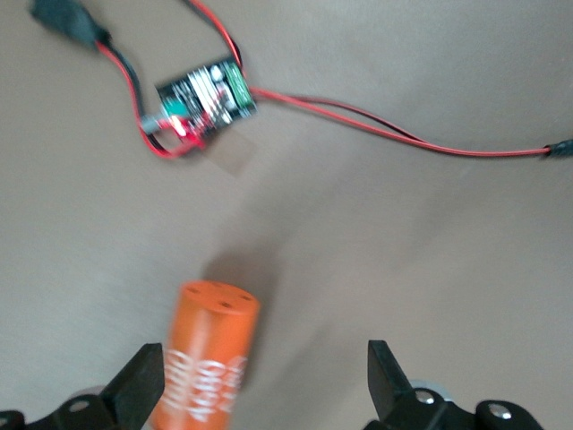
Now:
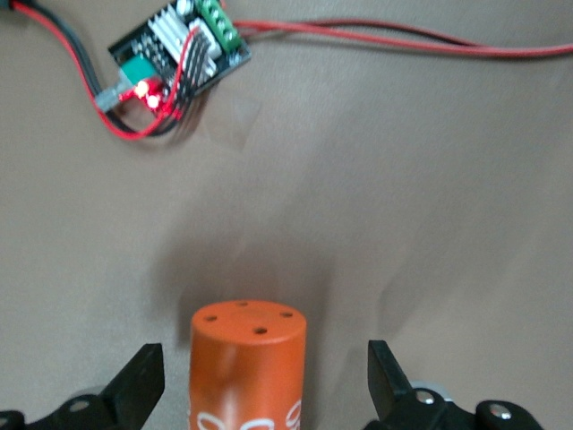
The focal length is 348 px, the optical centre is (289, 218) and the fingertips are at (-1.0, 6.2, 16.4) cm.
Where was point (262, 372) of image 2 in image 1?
[222, 331]
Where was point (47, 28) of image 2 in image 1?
[116, 63]
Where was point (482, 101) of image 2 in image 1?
[412, 176]
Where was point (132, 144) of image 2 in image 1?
[160, 157]
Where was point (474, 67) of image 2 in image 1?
[412, 152]
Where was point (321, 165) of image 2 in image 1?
[291, 198]
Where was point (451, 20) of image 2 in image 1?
[402, 116]
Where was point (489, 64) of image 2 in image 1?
[423, 152]
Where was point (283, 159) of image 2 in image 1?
[264, 189]
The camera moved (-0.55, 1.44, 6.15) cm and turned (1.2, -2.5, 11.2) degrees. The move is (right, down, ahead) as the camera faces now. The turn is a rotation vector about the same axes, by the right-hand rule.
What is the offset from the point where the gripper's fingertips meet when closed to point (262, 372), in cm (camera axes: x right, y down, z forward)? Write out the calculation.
In image 1: (222, 331)
Lens distortion: small
With the camera's turn undone = (222, 331) rotated by (-1.2, 2.5, -11.2) degrees = (261, 348)
Parallax in y = 348 − 372 = -24 px
Pixels from centre = 348 − 218 = 130 px
Depth = (focal length × move down − pixels from centre × move ahead) ÷ parallax = (348 × 1.44 − 130 × 6.15) ÷ (-24) = (501.12 − 799.5) ÷ (-24) = -298.38 ÷ (-24) = 12.4 cm
Right of the camera = (x − centre x) × depth ÷ focal length = (262 − 289) × 12.4 ÷ 348 = -1.0 cm
Down from the camera = (y − centre y) × depth ÷ focal length = (372 − 218) × 12.4 ÷ 348 = 5.5 cm
From the fingertips = (right, down, depth) − fingertips = (-1.0, 5.5, 12.4) − (-1.0, 6.2, 16.4) = (0.0, -0.7, -4.0) cm
If I closed now, would that point be between the fingertips? maybe
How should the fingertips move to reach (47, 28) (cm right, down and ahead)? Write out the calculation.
In image 1: (116, 63)
Lens distortion: small
With the camera's turn undone = (116, 63) rotated by (-1.2, 2.5, -11.2) degrees = (111, 109)
Parallax in y = 109 − 28 = 81 px
Pixels from centre = 109 − 218 = -109 px
Depth = (focal length × move down − pixels from centre × move ahead) ÷ parallax = (348 × 1.44 − (-109) × 6.15) ÷ 81 = (501.12 − (-670.35)) ÷ 81 = 1171.47 ÷ 81 = 14.5 cm
Right of the camera ≈ -10.2 cm
Down from the camera ≈ -8.1 cm
From the fingertips = (right, down, depth) − fingertips = (-10.2, -8.1, 14.5) − (-1.0, 6.2, 16.4) = (-9.2, -14.3, -1.9) cm
If I closed now, would that point be between the fingertips? no
